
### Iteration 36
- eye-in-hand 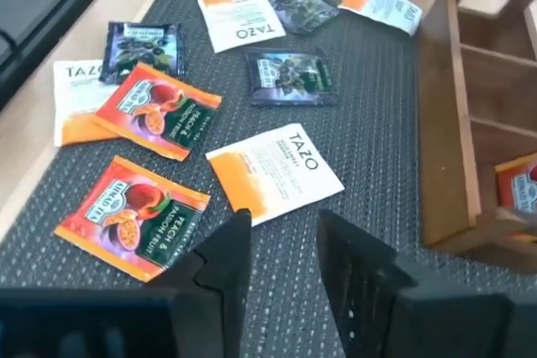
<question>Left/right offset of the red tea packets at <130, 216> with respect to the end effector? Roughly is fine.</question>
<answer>89 millimeters to the left</answer>

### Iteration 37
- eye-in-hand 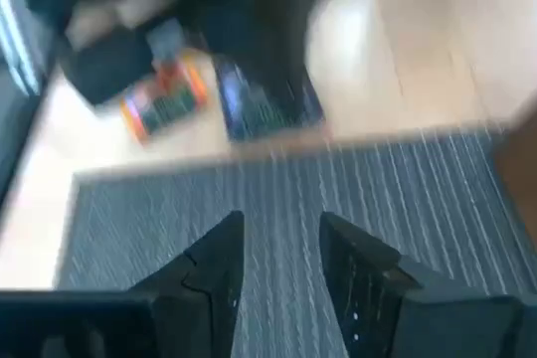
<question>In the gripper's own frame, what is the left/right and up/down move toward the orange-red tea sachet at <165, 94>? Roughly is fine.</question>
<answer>77 millimeters to the left, then 30 millimeters up</answer>
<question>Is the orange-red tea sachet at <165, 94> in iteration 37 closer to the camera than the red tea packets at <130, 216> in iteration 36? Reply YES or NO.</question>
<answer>NO</answer>
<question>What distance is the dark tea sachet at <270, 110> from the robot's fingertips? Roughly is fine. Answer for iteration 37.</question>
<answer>roughly 128 millimeters</answer>
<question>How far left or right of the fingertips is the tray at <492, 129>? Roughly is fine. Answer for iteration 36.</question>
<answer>156 millimeters to the right</answer>
